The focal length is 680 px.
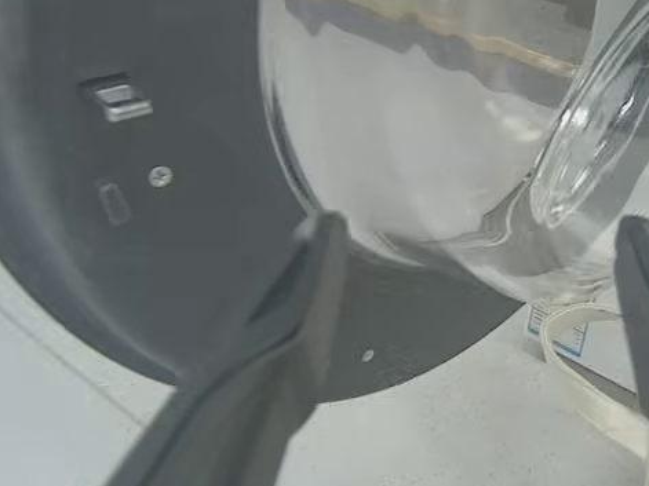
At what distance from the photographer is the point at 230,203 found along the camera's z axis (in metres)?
0.264

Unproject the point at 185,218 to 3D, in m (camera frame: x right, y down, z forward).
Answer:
(-0.046, -0.009, 0.259)

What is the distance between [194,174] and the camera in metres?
0.250

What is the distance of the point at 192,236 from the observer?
26.4 cm

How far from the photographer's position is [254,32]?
0.229m

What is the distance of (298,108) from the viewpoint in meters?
0.246

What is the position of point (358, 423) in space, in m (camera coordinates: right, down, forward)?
(0.040, 0.186, 0.738)

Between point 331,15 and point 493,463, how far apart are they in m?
0.571

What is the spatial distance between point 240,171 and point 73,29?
75 mm

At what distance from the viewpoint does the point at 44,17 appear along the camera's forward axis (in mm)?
197

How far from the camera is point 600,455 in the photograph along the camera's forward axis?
676mm

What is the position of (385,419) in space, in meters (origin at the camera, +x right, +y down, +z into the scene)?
(0.067, 0.184, 0.739)

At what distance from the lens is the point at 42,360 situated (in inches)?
33.28

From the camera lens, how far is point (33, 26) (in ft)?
0.645
